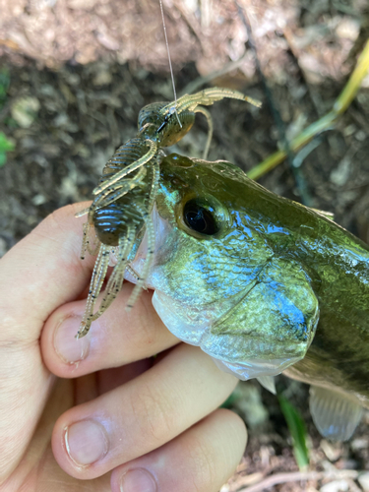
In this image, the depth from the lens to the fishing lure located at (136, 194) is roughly 5 inches.
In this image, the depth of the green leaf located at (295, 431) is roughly 13 inches.
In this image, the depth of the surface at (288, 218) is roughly 6 inches.
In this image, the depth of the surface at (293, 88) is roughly 14 inches.
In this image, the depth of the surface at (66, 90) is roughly 12 inches.
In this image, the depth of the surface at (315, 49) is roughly 14 inches.
